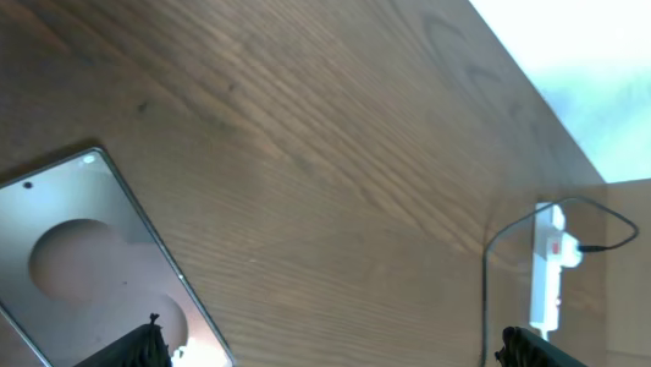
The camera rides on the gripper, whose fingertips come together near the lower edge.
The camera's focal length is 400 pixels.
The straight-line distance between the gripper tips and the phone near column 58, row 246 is 18.2 cm.
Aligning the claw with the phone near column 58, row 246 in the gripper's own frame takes 14.7 cm to the left and 3.4 cm down.
